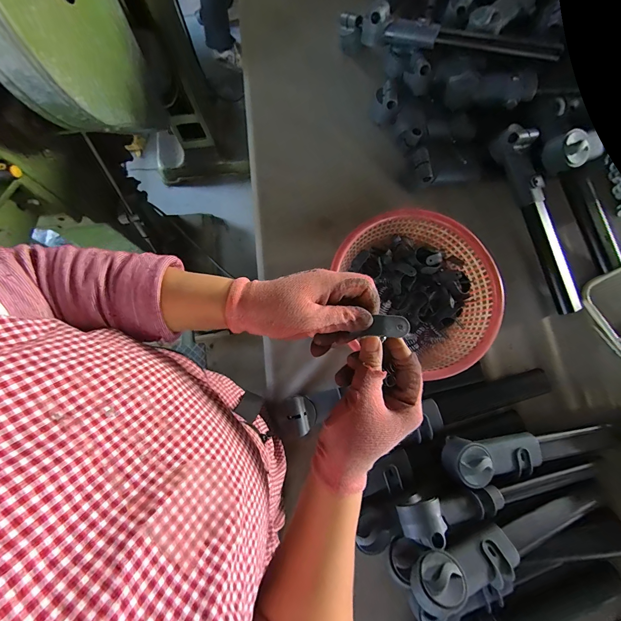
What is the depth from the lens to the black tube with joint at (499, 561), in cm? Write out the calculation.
Edge pixels: (410, 579), (598, 505)
Actual size parallel to the image plane ~ 31.5 cm
Size in the image = sqrt((598 - 410)**2 + (579 - 505)**2) = 202 px
Focal length ~ 300 px
Distance from the camera = focal length * actual size / size in the image = 300 * 31.5 / 202 = 46.8 cm
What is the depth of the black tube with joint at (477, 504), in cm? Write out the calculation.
Edge pixels: (398, 518), (592, 477)
Actual size parallel to the image plane ~ 32.6 cm
Size in the image = sqrt((592 - 398)**2 + (518 - 477)**2) = 198 px
Distance from the camera = focal length * actual size / size in the image = 300 * 32.6 / 198 = 49.4 cm
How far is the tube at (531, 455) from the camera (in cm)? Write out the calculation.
Edge pixels: (441, 459), (604, 447)
Actual size parallel to the image plane ~ 28.5 cm
Size in the image = sqrt((604 - 441)**2 + (459 - 447)**2) = 163 px
Distance from the camera = focal length * actual size / size in the image = 300 * 28.5 / 163 = 52.5 cm
